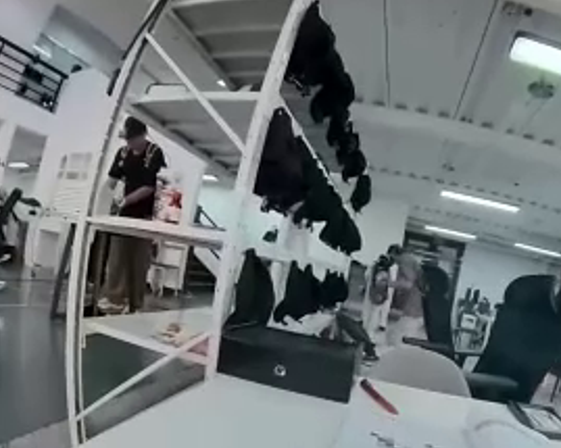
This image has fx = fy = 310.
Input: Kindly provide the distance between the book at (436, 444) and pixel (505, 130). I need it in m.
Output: about 3.50 metres
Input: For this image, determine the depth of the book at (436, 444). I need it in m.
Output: about 0.29 metres
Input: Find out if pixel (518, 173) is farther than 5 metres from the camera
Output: no
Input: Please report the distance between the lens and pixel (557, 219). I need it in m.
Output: about 3.64 metres
